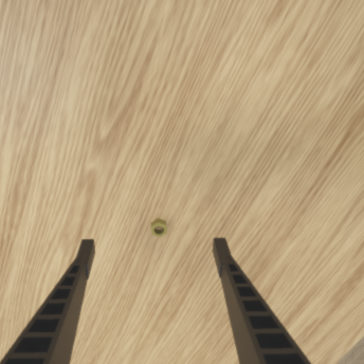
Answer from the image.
- distance from camera to the spot at pixel x=85, y=88 (mm): 211
- distance from camera to the nut @ x=161, y=230 (mm): 265
- distance from camera to the spot at pixel x=55, y=230 (mm): 259
- distance from camera to the spot at pixel x=349, y=13 (mm): 207
- distance from camera to the spot at pixel x=95, y=87 (mm): 211
- distance from camera to the spot at pixel x=322, y=232 (mm): 284
- the spot at pixel x=45, y=163 depth from viewpoint (mm): 232
